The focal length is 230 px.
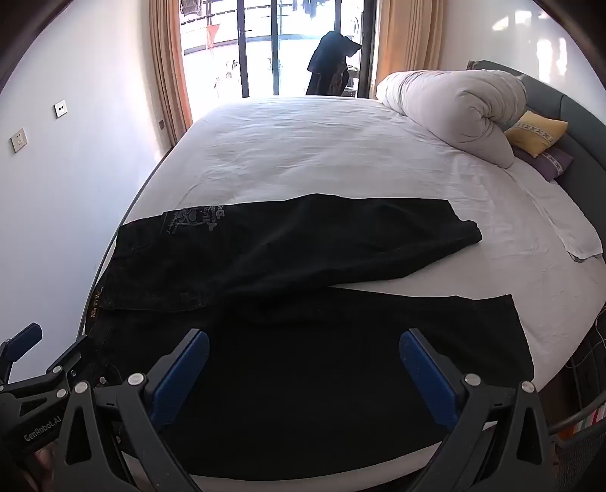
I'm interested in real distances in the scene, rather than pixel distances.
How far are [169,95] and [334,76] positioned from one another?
5.071 ft

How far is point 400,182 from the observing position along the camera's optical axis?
577mm

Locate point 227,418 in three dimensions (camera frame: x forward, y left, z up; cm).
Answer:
(22.1, 8.9, -19.0)

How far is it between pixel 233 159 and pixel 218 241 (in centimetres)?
34.1

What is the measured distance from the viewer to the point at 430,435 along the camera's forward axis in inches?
8.08

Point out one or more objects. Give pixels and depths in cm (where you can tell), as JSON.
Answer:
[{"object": "rolled white duvet", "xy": [455, 110], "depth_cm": 68.7}, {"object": "bed", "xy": [322, 151], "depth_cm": 66.0}, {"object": "yellow pillow", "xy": [538, 133]}, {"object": "purple pillow", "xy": [549, 163]}]

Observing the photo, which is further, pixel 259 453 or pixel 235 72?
pixel 235 72

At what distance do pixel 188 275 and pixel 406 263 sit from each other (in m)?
0.373

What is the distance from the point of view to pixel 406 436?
0.210 meters

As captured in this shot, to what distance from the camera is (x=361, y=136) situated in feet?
2.577

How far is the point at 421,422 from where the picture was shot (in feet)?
0.720

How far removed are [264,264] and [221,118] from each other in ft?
3.069

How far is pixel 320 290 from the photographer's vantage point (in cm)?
33.5

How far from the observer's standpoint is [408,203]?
51.4 centimetres

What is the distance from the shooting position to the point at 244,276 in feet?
1.102

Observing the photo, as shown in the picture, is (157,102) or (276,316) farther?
(157,102)

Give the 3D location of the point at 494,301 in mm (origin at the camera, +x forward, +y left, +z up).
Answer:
(330, -372, -79)

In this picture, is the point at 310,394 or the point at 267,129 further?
the point at 267,129
